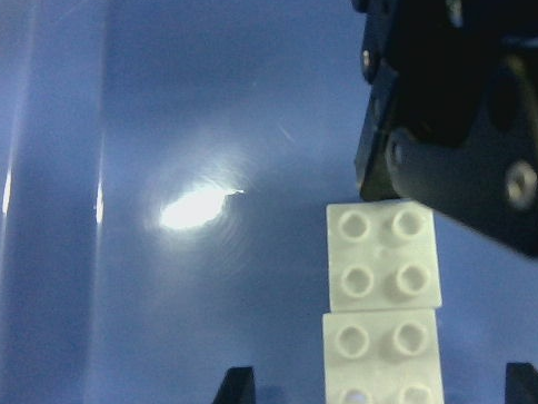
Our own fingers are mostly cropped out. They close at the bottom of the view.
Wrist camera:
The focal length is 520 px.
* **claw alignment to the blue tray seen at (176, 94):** 73mm to the left and 93mm up.
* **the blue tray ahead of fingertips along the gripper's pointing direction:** 43mm.
